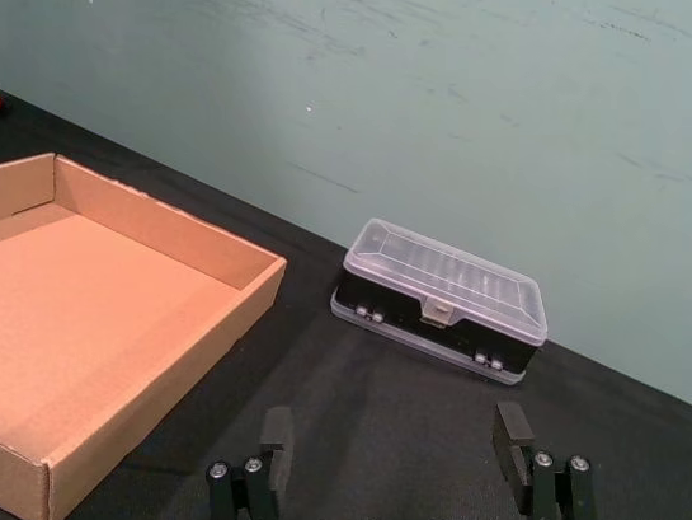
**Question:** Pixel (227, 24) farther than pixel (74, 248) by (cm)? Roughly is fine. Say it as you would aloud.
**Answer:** Thirty-six centimetres

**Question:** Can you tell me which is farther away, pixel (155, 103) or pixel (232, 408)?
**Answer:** Pixel (155, 103)

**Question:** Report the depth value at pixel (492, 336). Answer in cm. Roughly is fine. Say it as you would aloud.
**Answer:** Thirty-six centimetres

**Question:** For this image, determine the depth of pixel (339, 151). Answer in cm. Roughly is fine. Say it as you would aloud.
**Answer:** Seventy-three centimetres

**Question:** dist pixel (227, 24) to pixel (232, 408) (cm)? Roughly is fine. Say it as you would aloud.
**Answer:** Sixty-two centimetres

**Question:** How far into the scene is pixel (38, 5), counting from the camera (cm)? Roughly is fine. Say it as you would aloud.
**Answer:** Eighty-two centimetres

